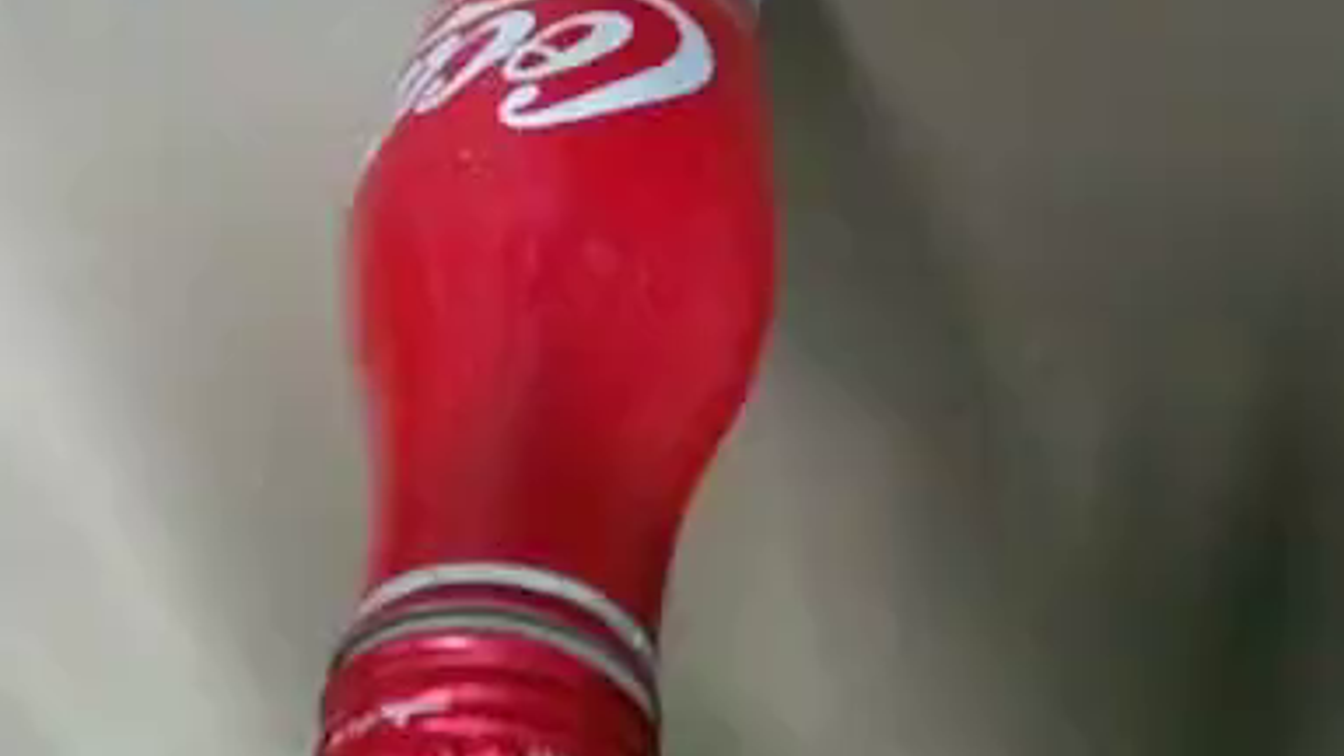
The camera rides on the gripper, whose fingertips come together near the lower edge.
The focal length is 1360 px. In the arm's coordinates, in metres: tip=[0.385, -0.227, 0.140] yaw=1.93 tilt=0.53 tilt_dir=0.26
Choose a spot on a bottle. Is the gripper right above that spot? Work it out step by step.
Bottle: at (561, 229)
Spot straight below the gripper: (622, 93)
Offset right in the image: about 0.002 m
Offset up in the image: about 0.056 m, ignoring height (the point only appears below the landing spot because of the viewpoint)
Image right, in the arm's axes = (cos(yaw), sin(yaw)) = (cos(1.93), sin(1.93)) = (-0.352, 0.936)
Image up, in the arm's axes = (-sin(yaw), cos(yaw)) = (-0.936, -0.352)
Move = offset right * image right + offset up * image up = 0.002 * (-0.352, 0.936) + 0.056 * (-0.936, -0.352) = (-0.053, -0.018) m
Goal = tip + move = (0.385, -0.227) + (-0.053, -0.018) = (0.332, -0.245) m
Distance to move = sqrt((-0.053)^2 + (-0.018)^2) = 0.056 m
Lined up (within 0.02 m)? 0.056 >= 0.02, so no
